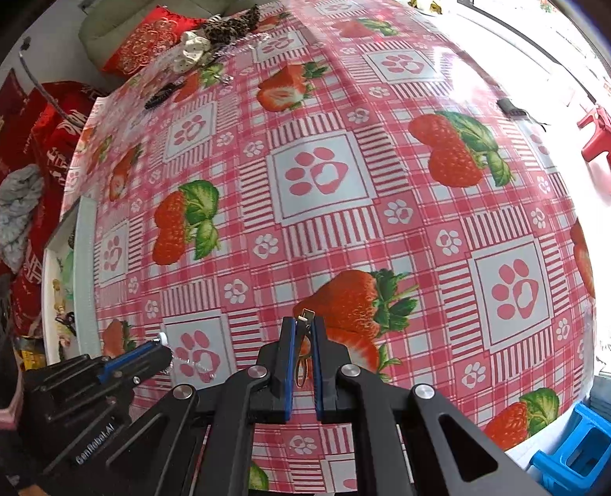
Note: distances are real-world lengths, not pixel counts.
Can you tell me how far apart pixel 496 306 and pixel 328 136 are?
7.19 inches

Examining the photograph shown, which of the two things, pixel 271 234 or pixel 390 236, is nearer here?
pixel 390 236

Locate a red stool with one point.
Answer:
[602,141]

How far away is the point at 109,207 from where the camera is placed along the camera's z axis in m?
0.252

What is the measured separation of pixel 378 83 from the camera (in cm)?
19.0

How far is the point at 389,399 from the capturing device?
2.34 inches

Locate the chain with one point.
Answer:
[189, 363]

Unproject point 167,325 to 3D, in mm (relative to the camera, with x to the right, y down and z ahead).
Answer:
(-123, 67, 182)

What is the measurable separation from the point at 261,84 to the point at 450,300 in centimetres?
28.0

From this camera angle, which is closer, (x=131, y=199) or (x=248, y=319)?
(x=248, y=319)

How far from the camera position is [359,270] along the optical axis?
0.154 m

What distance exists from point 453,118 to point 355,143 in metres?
0.099

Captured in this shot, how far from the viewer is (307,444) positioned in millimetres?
130

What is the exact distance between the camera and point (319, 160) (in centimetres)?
18.1

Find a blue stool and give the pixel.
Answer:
(575, 455)

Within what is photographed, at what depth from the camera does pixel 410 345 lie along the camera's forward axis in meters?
0.135

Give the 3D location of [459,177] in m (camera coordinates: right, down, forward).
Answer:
(0.116, -0.056, 0.152)

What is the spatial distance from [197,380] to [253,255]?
0.379 feet

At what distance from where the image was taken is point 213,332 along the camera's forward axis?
16.9 cm
